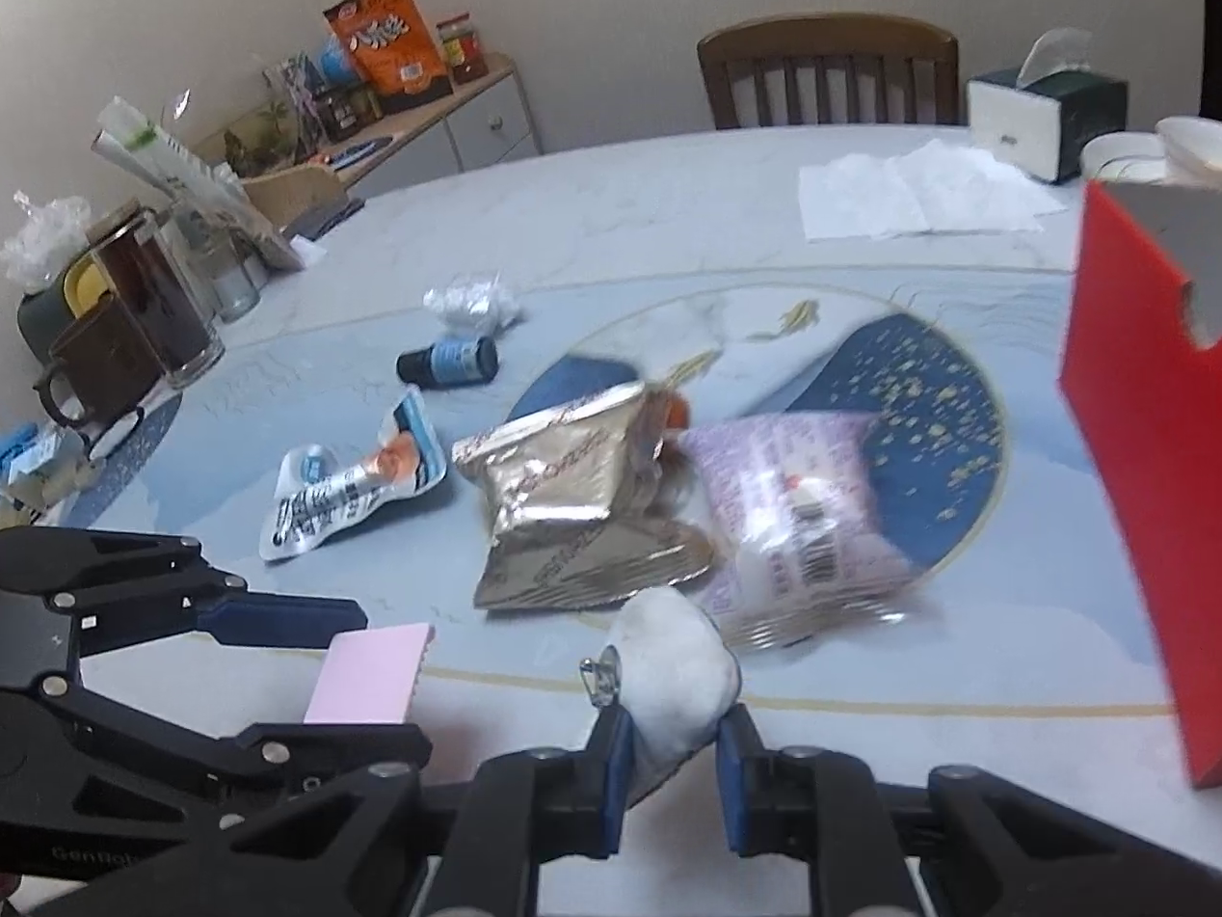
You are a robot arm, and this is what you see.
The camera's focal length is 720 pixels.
Q1. How far does the white tooth-shaped plush @ (678, 670) extend at its longest?
A1. Around 0.036 m

Q2. Can I get the width of the white tooth-shaped plush @ (678, 670)?
A2. Around 0.025 m

